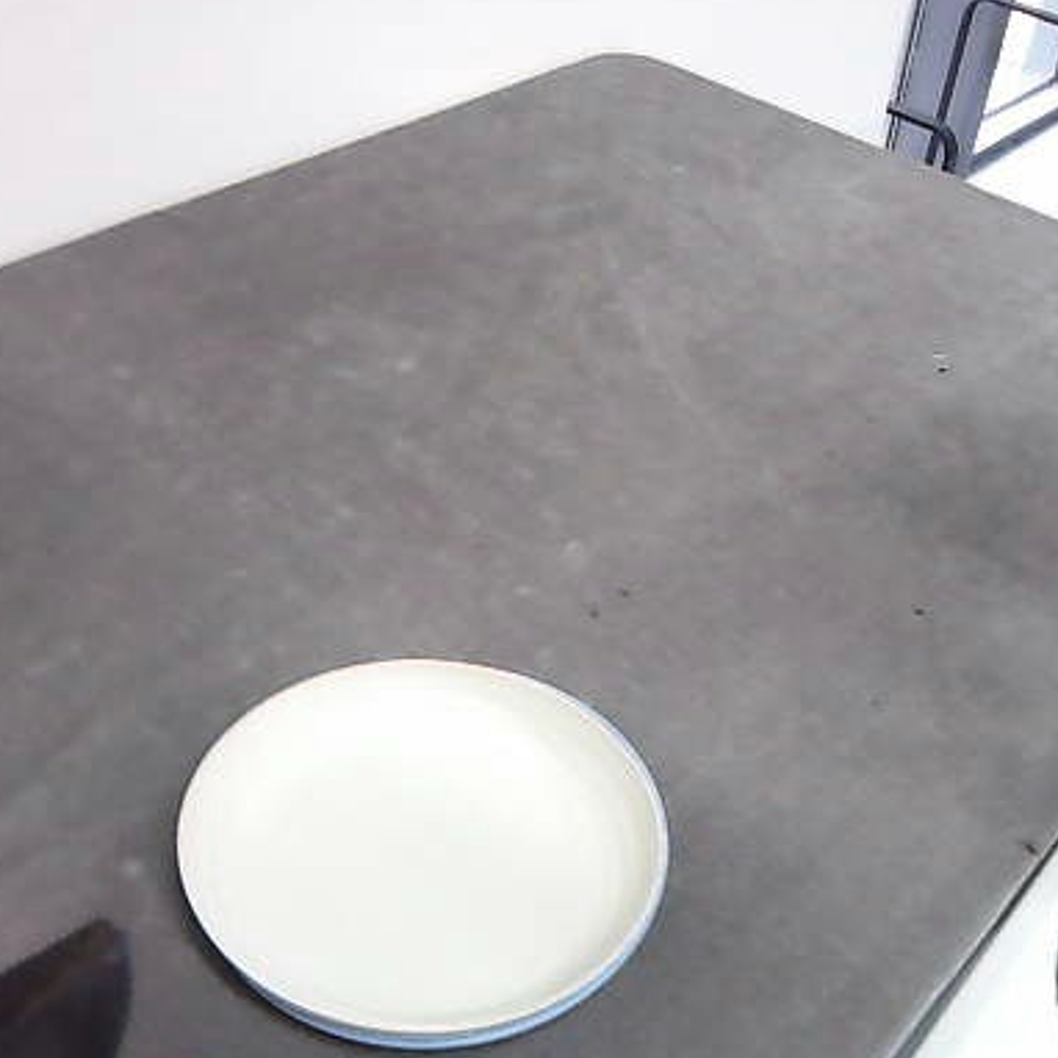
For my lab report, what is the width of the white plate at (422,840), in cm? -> around 20.8 cm
